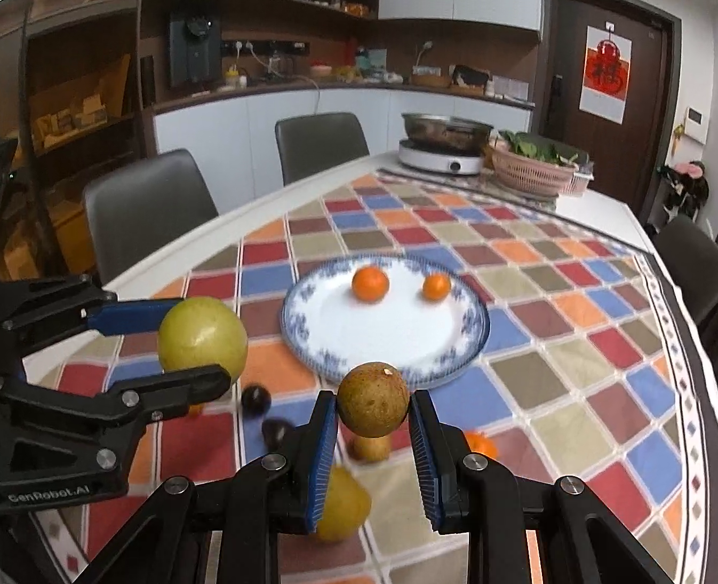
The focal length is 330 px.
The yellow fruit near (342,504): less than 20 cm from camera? Yes.
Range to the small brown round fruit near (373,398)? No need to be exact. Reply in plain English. Measured from the camera, the small brown round fruit near (373,398) is 11 cm away.
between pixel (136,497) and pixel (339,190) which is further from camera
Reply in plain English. Comparing pixel (339,190) and pixel (136,497), the more distant object is pixel (339,190).
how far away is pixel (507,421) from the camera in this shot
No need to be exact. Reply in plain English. The distance between the lens and pixel (507,421) is 24 cm.
